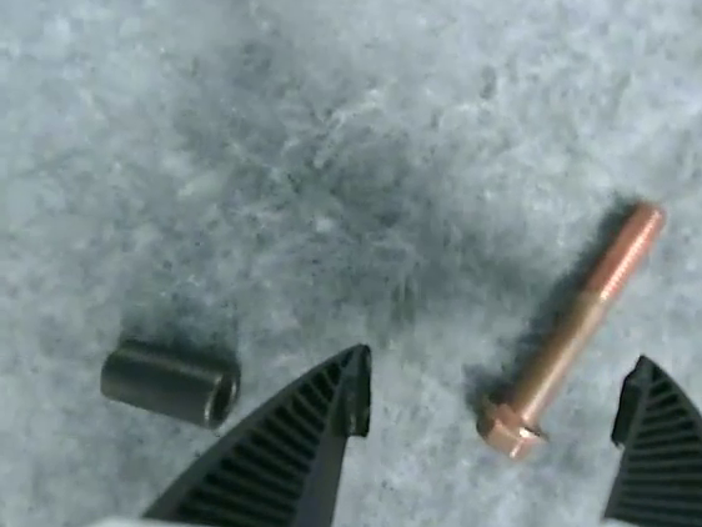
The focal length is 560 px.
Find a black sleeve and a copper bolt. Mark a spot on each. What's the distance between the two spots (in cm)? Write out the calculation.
Black sleeve: pixel (173, 382), depth: about 15.3 cm
Copper bolt: pixel (567, 334), depth: about 14.6 cm
Difference across the image: about 10.6 cm
Depth difference = 15.3 - 14.6 = 0.7 cm
Distance = sqrt(difference across the image^2 + depth difference^2) = sqrt(10.6^2 + 0.7^2) = 10.6 cm
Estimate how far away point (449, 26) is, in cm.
16.0
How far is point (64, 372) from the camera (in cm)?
17.4
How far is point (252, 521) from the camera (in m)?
0.08
